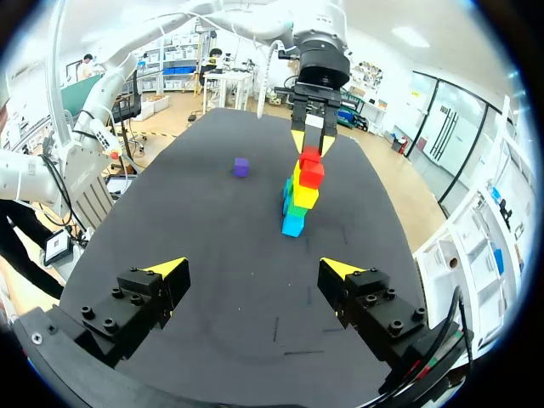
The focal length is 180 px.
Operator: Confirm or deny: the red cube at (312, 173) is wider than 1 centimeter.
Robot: Yes
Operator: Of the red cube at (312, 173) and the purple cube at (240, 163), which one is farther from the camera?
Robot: The purple cube
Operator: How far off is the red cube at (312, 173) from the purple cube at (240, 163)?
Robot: 18.3 centimeters
